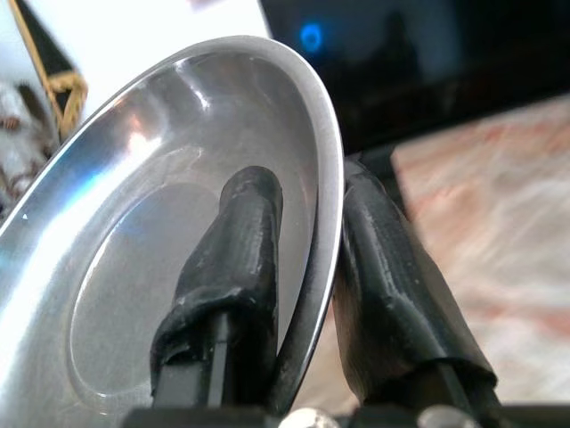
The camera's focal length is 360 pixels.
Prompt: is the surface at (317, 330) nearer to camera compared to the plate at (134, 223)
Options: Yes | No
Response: Yes

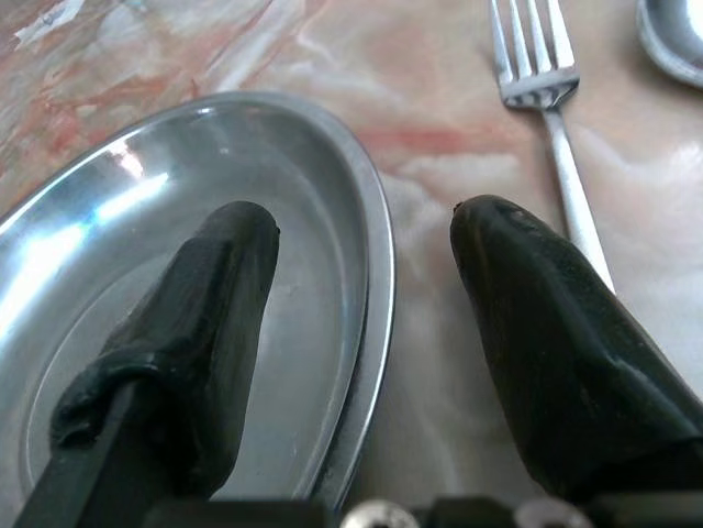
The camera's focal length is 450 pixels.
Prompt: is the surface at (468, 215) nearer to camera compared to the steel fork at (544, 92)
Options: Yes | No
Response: Yes

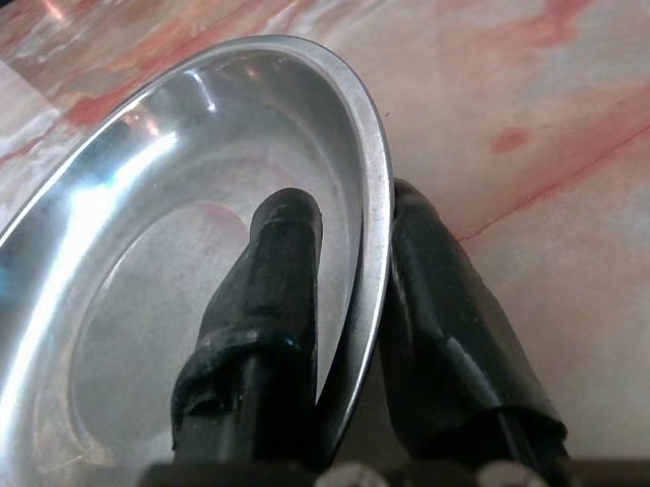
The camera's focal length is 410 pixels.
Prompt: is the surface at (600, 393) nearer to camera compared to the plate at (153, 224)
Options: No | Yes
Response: Yes

